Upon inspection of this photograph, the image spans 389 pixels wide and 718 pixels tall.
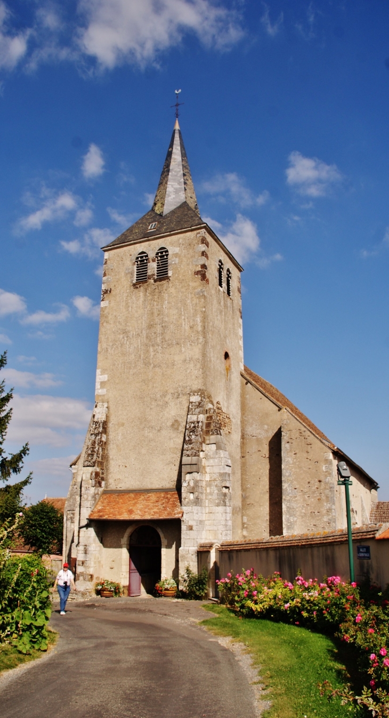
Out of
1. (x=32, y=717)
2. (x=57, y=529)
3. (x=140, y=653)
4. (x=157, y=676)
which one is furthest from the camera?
(x=57, y=529)

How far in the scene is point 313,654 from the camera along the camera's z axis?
7668mm

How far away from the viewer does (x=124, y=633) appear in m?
10.4

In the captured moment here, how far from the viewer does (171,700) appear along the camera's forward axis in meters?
6.38

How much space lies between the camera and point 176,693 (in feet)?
21.7

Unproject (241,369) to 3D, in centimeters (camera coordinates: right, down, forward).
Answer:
(189, 41, 2114)

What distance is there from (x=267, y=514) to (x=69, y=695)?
12465mm

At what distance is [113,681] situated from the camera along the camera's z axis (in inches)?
278

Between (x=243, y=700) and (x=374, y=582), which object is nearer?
(x=243, y=700)

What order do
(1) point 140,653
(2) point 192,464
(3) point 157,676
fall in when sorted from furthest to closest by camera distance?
(2) point 192,464 > (1) point 140,653 > (3) point 157,676

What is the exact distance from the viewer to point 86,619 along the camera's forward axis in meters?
12.2

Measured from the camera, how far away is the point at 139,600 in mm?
15320

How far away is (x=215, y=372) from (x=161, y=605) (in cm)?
774

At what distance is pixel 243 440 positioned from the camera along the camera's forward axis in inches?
770

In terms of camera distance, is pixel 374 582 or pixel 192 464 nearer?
pixel 374 582

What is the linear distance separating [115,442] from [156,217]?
9.53 meters

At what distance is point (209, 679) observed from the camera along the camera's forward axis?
23.6ft

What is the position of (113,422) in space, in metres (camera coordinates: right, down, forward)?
(-2.91, 2.27, 18.64)

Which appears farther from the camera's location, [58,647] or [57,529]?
[57,529]

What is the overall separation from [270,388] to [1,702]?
19399 millimetres

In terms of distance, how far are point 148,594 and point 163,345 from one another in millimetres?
8566

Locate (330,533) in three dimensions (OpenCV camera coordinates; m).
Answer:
(2.84, 3.63, 10.85)

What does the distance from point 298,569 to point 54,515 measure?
22.3m
